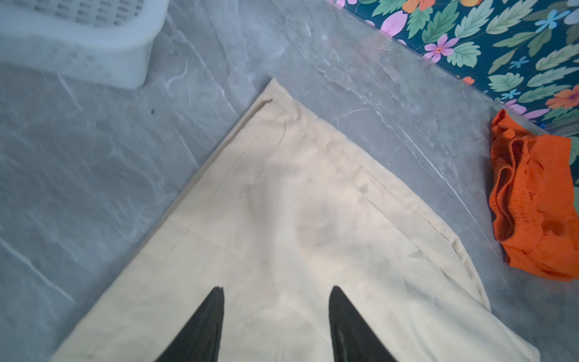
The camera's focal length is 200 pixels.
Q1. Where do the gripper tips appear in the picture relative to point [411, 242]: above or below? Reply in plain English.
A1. The gripper tips appear below point [411, 242] in the picture.

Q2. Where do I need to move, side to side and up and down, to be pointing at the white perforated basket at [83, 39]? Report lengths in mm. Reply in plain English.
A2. Relative to where the gripper currently aims, the white perforated basket lies 109 millimeters left and 105 millimeters up.

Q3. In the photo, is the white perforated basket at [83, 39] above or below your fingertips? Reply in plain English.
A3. The white perforated basket at [83, 39] appears above the fingertips in the photo.

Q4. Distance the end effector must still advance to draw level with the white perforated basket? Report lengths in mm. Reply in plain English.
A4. Measured along the approach axis, the fingertips are short of the white perforated basket by 77 millimeters.

